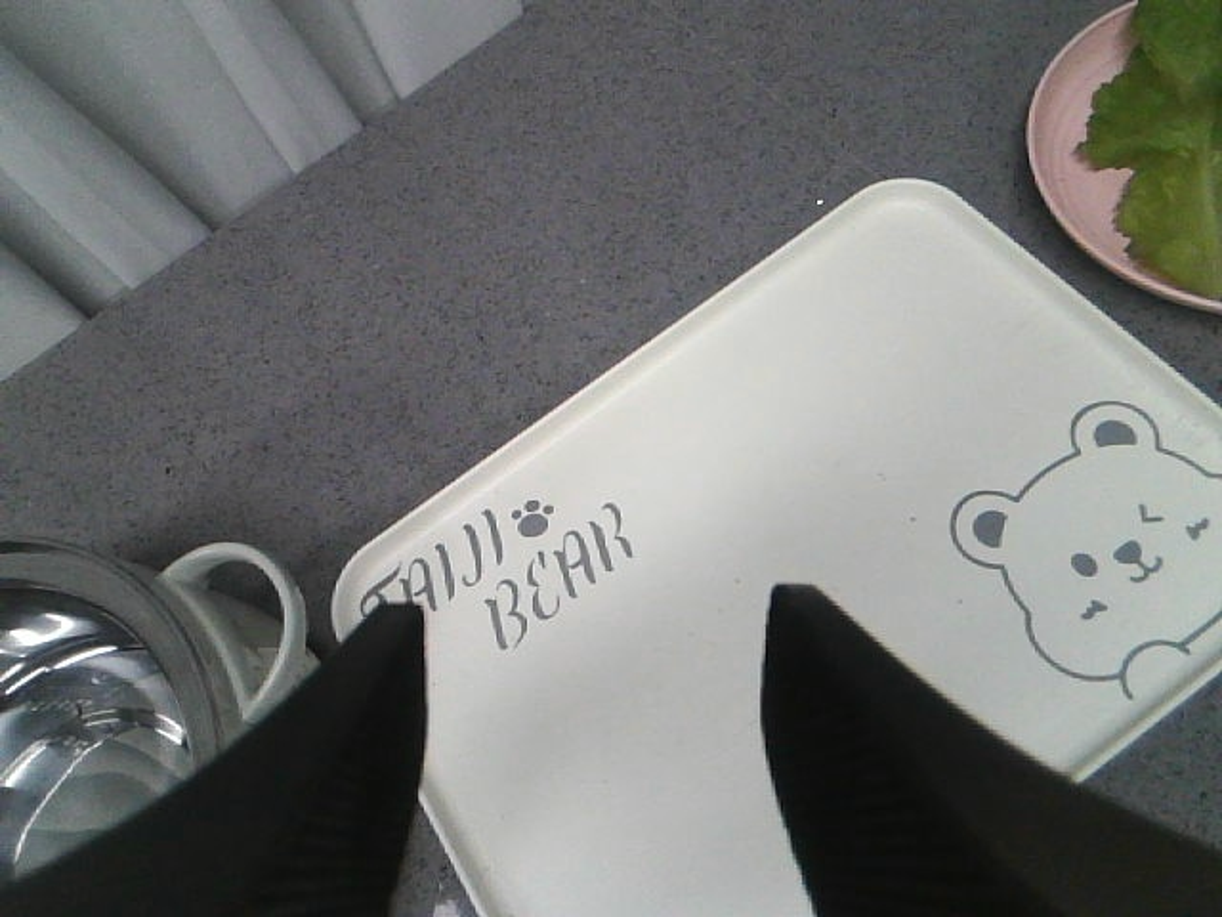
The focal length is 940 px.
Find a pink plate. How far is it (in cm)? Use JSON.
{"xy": [1079, 191], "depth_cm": 47.4}
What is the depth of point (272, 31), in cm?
54.3
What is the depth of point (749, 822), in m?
0.39
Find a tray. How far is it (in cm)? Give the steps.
Location: (898, 421)
Edge pixels: (452, 855), (1151, 355)
Span in pixels = sqrt((1151 - 452)^2 + (855 - 355)^2) = 859 px
Physical span ≈ 37.7 cm
Depth = focal length * physical span / span in pixels = 940 * 37.7 / 859 = 41.3 cm
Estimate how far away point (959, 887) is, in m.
0.07
